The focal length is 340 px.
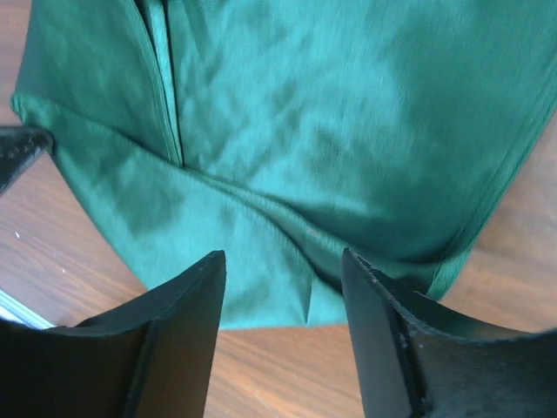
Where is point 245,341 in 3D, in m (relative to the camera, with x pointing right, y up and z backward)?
(-0.033, -0.107, -0.287)

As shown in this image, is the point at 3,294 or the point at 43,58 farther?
the point at 3,294

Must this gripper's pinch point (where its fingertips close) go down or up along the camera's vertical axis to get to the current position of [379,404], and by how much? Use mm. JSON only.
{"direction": "down", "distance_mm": 32}

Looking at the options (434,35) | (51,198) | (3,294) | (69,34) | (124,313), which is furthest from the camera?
(3,294)

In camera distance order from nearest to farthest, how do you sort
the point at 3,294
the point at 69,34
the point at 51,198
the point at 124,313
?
1. the point at 124,313
2. the point at 69,34
3. the point at 51,198
4. the point at 3,294

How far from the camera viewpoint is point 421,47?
0.388ft

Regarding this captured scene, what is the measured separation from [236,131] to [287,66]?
46mm

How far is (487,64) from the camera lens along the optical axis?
111 millimetres

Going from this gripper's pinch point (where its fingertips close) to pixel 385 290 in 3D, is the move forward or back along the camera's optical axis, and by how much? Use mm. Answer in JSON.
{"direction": "back", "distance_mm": 53}

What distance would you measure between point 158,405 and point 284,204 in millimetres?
126

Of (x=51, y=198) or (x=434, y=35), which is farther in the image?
(x=51, y=198)

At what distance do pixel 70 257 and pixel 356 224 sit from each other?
1.174 ft

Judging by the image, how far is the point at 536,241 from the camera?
0.135m

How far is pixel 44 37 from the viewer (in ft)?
0.674

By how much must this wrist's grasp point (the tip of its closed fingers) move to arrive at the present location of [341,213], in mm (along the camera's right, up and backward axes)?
(29, 18, -22)

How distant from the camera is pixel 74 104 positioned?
225 mm

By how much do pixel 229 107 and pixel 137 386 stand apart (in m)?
0.140

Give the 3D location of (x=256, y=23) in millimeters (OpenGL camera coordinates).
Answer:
(-12, 81, -144)

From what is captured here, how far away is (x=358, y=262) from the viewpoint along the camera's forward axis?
0.124m

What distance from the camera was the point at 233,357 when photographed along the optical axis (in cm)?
31.3

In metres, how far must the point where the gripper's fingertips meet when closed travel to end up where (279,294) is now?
0.084

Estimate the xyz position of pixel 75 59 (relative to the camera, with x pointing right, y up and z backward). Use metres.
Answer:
(-0.128, 0.094, -0.206)

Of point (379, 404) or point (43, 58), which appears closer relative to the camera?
point (379, 404)

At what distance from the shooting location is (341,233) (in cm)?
17.7

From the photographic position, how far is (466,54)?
0.113 m

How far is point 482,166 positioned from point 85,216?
1.060ft

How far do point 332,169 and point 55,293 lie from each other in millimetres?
501
